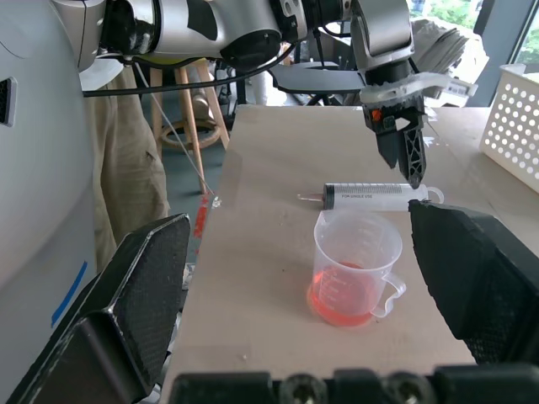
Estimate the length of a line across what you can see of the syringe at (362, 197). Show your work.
Physical size ≈ 20.3 cm
Edge pixels: (298, 197), (443, 197)
Apparent size = 443 - 298 = 145 px
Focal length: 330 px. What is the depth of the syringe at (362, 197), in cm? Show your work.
Distance from the camera = focal length * physical size / apparent size = 330 * 20.3 / 145 = 46.2 cm
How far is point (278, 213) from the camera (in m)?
0.434
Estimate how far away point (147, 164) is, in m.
0.851
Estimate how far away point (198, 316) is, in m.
0.316
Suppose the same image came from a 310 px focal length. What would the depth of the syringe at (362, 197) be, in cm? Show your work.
Distance from the camera = focal length * physical size / apparent size = 310 * 20.3 / 145 = 43.4 cm
